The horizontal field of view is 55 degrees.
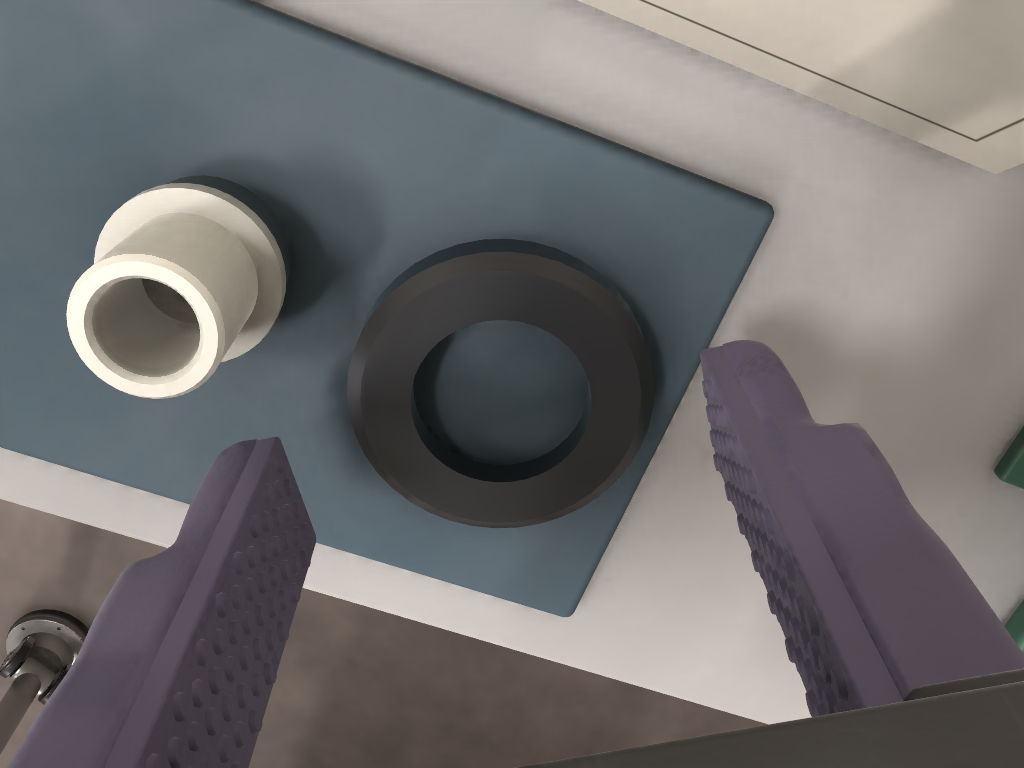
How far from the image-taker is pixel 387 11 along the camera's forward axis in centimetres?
15.1

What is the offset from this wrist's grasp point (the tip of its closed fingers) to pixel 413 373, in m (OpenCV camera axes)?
(-0.014, -0.012, 0.009)

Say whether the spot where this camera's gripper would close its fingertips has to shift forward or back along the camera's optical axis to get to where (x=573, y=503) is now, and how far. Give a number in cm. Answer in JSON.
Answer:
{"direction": "forward", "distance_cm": 2.1}

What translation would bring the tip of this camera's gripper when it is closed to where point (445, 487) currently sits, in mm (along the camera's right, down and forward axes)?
(-10, 8, 19)

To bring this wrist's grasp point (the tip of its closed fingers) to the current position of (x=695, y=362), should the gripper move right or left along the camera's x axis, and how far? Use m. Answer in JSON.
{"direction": "right", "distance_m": 0.034}

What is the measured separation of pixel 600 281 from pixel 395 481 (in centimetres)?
5.0

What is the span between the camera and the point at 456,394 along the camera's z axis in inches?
6.83

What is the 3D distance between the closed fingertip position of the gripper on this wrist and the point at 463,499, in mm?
23

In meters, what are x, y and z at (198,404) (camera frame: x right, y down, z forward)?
(-0.056, 0.004, 0.174)

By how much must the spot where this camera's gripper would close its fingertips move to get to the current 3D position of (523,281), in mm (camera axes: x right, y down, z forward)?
(4, -26, 3)

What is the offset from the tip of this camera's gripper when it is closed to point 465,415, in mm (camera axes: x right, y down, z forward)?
(-6, -4, 23)

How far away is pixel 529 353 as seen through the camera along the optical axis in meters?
0.17

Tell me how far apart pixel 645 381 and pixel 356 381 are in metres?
0.05

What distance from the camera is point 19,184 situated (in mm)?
157

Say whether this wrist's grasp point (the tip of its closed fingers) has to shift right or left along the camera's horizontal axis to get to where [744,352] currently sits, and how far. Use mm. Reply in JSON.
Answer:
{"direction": "right", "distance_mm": 35}

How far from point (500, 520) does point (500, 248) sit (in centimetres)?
4.9

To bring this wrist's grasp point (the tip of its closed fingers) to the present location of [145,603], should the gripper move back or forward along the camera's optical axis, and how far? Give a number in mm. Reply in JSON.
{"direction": "back", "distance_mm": 38}

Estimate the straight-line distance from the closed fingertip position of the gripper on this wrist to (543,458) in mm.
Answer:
24

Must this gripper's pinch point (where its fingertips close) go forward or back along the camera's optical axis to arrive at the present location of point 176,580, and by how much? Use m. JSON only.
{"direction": "back", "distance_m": 0.035}

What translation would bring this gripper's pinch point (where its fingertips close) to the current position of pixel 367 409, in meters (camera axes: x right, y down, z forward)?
(-0.022, -0.006, 0.012)
